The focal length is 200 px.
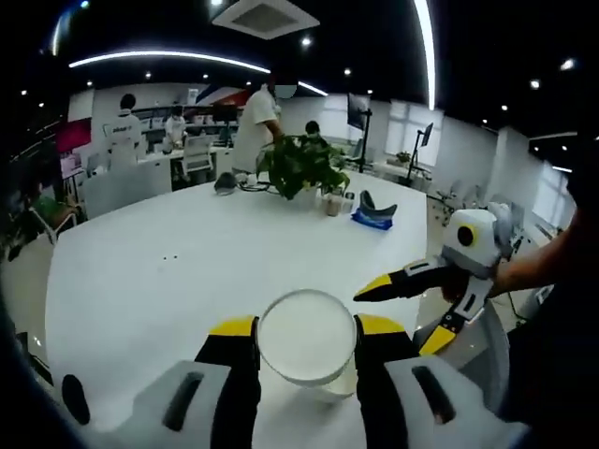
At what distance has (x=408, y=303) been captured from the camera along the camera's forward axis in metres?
0.41

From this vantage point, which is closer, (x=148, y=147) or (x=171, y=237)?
(x=171, y=237)

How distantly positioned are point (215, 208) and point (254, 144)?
2.632 feet

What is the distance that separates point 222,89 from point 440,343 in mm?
6588

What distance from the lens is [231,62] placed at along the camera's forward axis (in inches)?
110.12

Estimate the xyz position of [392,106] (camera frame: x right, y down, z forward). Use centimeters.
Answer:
(258.1, -343.5, 459.5)

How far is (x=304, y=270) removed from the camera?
0.50 metres

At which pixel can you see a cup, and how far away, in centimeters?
(306, 335), 9.0 centimeters

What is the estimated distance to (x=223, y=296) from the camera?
385mm

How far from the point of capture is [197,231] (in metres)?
0.60

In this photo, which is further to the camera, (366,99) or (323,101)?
(323,101)

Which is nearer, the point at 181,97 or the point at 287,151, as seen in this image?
the point at 287,151

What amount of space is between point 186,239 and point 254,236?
22.5cm

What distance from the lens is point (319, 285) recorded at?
459mm

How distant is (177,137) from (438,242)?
16.386ft

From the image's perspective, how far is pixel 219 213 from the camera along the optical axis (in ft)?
2.45

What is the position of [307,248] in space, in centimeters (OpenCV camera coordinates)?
(1.0, 7.4, 60.2)

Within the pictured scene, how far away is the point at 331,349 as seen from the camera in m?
0.08
